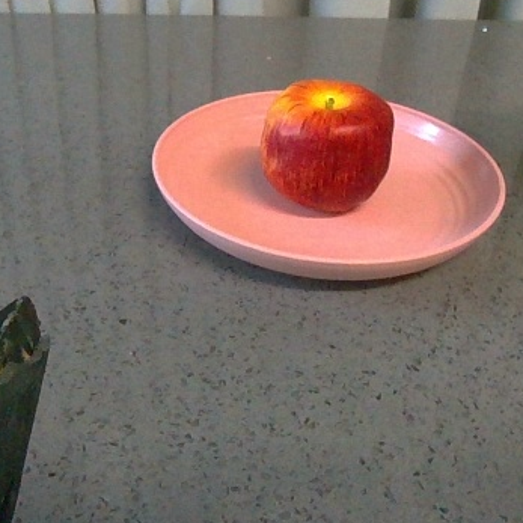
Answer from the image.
Prompt: With pixel x growing to the right, is the apple's x-coordinate smaller or larger than the gripper's in the camera image?
Response: larger

Prompt: If the two vertical halves of the frame changed places, would the part of the plate near [440, 196] be found to the left of the centre line?
Response: yes

